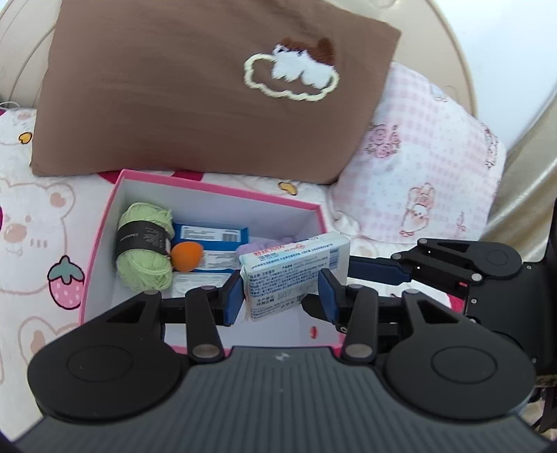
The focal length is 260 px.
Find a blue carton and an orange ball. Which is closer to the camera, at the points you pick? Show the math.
Blue carton: at (212, 237), depth ~ 37.5 cm
Orange ball: at (186, 256), depth ~ 32.0 cm
Compare the depths: 32.0 < 37.5
Closer to the camera: orange ball
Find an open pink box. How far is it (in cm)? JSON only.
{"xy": [104, 223], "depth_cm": 24.5}
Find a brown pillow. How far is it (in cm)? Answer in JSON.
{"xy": [174, 87], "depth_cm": 32.9}
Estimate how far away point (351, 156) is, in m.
0.520
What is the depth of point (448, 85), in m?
0.507
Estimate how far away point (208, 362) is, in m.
0.055
